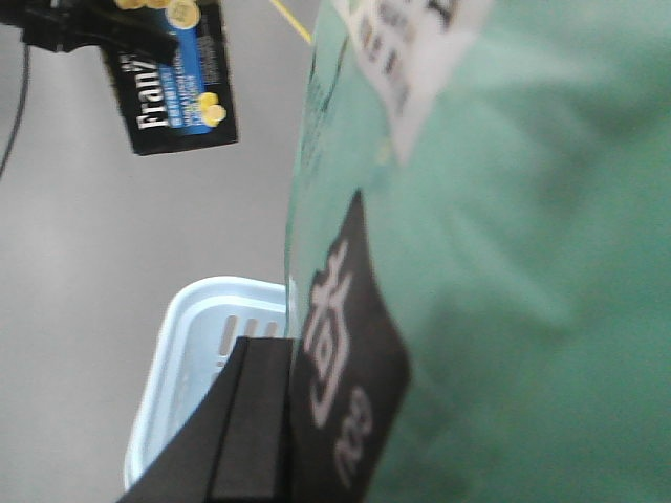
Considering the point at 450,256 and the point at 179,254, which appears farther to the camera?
the point at 179,254

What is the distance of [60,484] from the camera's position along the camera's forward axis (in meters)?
1.06

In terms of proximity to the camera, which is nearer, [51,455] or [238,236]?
[51,455]

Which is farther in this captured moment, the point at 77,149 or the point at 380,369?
the point at 77,149

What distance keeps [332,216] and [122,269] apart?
152.0 centimetres

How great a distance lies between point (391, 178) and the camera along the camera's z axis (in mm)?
73

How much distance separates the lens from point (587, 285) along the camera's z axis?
5.5 cm

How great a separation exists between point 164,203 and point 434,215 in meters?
1.76

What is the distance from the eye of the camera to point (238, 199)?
73.30 inches

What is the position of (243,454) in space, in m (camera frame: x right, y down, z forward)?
(-0.014, 0.034, 0.079)

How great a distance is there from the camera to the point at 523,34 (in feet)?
0.19

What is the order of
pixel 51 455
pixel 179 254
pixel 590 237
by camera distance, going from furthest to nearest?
1. pixel 179 254
2. pixel 51 455
3. pixel 590 237

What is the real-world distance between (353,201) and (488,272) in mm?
28

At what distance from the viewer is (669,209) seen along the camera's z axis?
2.51 inches

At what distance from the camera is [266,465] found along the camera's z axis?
77mm

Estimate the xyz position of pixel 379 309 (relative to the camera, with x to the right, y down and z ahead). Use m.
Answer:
(0.006, 0.010, 0.067)

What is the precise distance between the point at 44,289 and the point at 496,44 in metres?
1.52

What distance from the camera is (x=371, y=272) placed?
7.0 cm

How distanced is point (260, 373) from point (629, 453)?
0.208 feet

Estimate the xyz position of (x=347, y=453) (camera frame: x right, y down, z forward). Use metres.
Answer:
(0.002, 0.030, 0.071)

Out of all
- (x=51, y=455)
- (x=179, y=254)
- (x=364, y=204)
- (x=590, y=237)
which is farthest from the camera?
(x=179, y=254)

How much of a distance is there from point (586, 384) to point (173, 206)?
177.0 centimetres

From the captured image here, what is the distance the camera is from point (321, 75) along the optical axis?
0.397 feet
